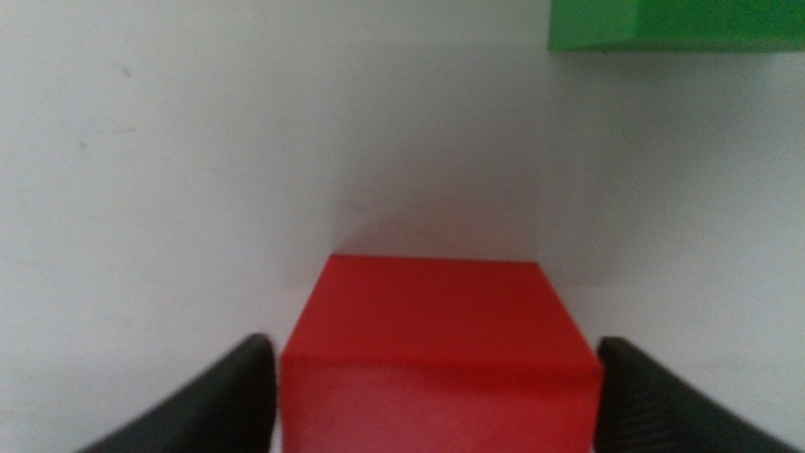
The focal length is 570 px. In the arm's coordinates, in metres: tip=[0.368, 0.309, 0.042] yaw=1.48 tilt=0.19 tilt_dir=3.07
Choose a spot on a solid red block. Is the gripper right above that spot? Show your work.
Solid red block: at (440, 363)
Where the gripper would land: (429, 383)
Offset right in the picture: about 0.001 m
Offset up in the picture: about 0.016 m
Picture right, in the arm's axes = (cos(yaw), sin(yaw)) = (cos(1.48), sin(1.48)) = (0.091, 0.996)
Picture up, in the arm's axes = (-sin(yaw), cos(yaw)) = (-0.996, 0.091)
Move = offset right * picture right + offset up * picture up = 0.001 * (0.091, 0.996) + 0.016 * (-0.996, 0.091) = (-0.016, 0.002) m
Target = tip + move = (0.368, 0.309) + (-0.016, 0.002) = (0.352, 0.311) m
Distance to move = sqrt((-0.016)^2 + 0.002^2) = 0.016 m
Lined up (within 0.02 m)? 0.016 < 0.02, so yes
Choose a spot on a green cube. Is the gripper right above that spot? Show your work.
Green cube: at (688, 25)
Where the gripper would land: (429, 383)
Offset right in the picture: about 0.037 m
Offset up in the picture: about 0.067 m
Picture right, in the arm's axes = (cos(yaw), sin(yaw)) = (cos(1.48), sin(1.48)) = (0.091, 0.996)
Picture up, in the arm's axes = (-sin(yaw), cos(yaw)) = (-0.996, 0.091)
Move = offset right * picture right + offset up * picture up = 0.037 * (0.091, 0.996) + 0.067 * (-0.996, 0.091) = (-0.063, 0.043) m
Target = tip + move = (0.368, 0.309) + (-0.063, 0.043) = (0.305, 0.352) m
Distance to move = sqrt((-0.063)^2 + 0.043^2) = 0.076 m
Lined up (within 0.02 m)? 0.076 >= 0.02, so no
